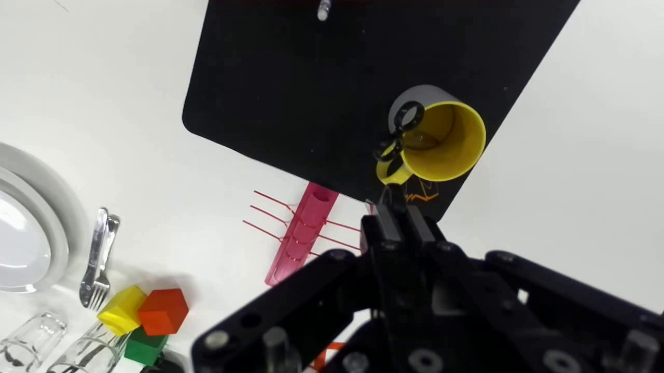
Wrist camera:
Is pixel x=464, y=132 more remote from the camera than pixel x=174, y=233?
no

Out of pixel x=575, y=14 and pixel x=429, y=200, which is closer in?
pixel x=575, y=14

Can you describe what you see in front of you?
I'm looking down at a white surface with a dark mat on it, and a mug is near my gripper. A pink rack with thin prongs sits beside the mat. To the left are a plate, cutlery, clear glasses and some colourful blocks.

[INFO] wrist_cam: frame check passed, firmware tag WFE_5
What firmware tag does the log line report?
The log line reports the firmware tag WFE_5.

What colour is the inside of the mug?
Yellow.

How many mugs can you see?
One.

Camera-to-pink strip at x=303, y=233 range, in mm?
495

